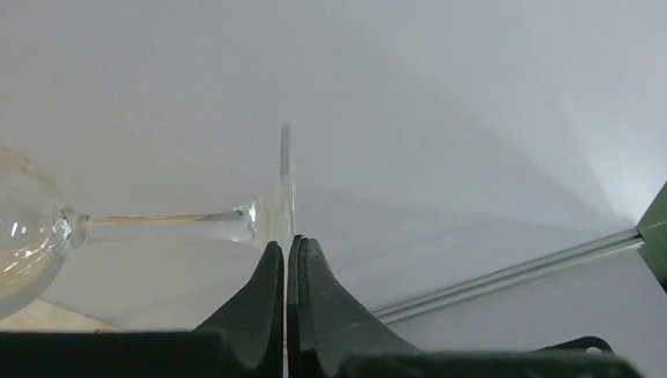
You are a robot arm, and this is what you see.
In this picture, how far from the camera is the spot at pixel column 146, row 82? 389mm
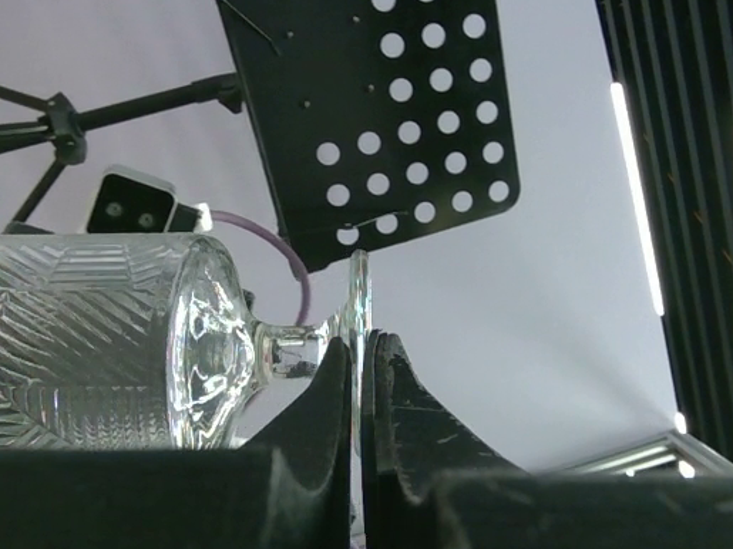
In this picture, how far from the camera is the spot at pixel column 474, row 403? 923mm
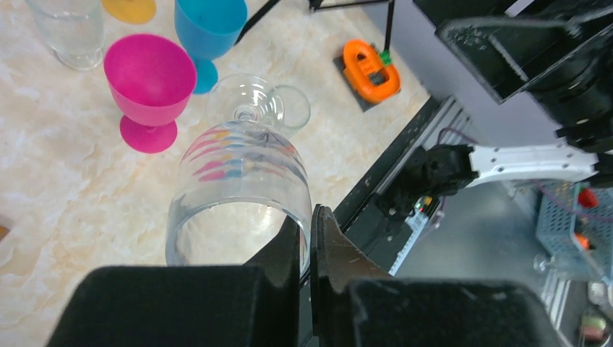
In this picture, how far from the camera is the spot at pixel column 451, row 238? 677mm
